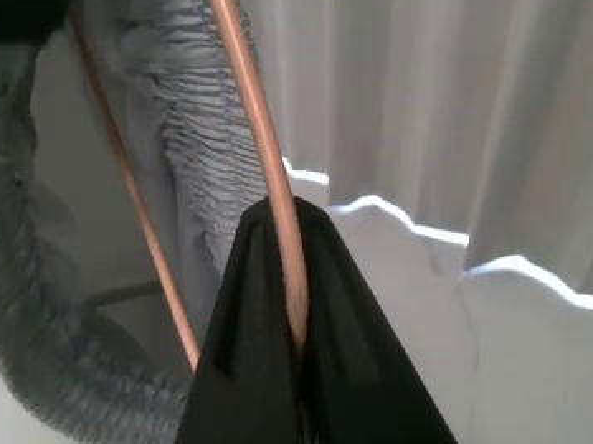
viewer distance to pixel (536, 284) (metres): 1.37
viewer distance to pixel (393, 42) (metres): 1.25
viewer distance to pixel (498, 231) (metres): 1.34
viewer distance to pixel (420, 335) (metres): 1.28
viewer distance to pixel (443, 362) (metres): 1.23
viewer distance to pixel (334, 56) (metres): 1.30
